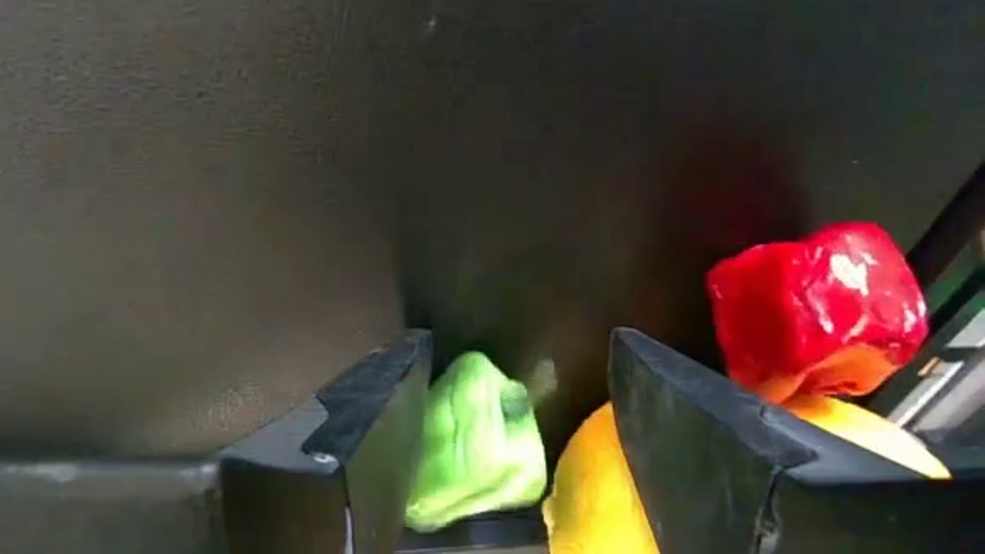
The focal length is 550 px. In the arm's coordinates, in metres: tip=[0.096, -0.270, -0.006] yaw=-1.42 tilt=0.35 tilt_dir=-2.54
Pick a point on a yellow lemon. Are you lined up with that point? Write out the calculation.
Yellow lemon: pixel (856, 425)
Where the gripper would land: (489, 311)
Offset right in the image ≈ 0.057 m
Offset up in the image ≈ 0.001 m
Image right, in the arm's axes = (cos(yaw), sin(yaw)) = (cos(-1.42), sin(-1.42)) = (0.150, -0.989)
Image up, in the arm's axes = (-sin(yaw), cos(yaw)) = (0.989, 0.150)
Move = offset right × image right + offset up × image up = 0.057 × (0.150, -0.989) + 0.001 × (0.989, 0.150) = (0.010, -0.056) m
Goal = tip + move = (0.096, -0.270) + (0.010, -0.056) = (0.106, -0.326) m
Distance to move = √(0.010² + (-0.056)²) = 0.057 m
Lined up (within 0.02 m)? 0.057 ≥ 0.02, so no
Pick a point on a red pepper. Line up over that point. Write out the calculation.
Red pepper: pixel (819, 302)
Where the gripper would land: (489, 311)
Offset right in the image ≈ 0.051 m
Offset up in the image ≈ 0.020 m
Image right, in the arm's axes = (cos(yaw), sin(yaw)) = (cos(-1.42), sin(-1.42)) = (0.150, -0.989)
Image up, in the arm's axes = (-sin(yaw), cos(yaw)) = (0.989, 0.150)
Move = offset right × image right + offset up × image up = 0.051 × (0.150, -0.989) + 0.020 × (0.989, 0.150) = (0.027, -0.047) m
Goal = tip + move = (0.096, -0.270) + (0.027, -0.047) = (0.123, -0.317) m
Distance to move = √(0.027² + (-0.047)²) = 0.054 m
Lined up to begin with (within 0.02 m)? 0.054 ≥ 0.02, so no
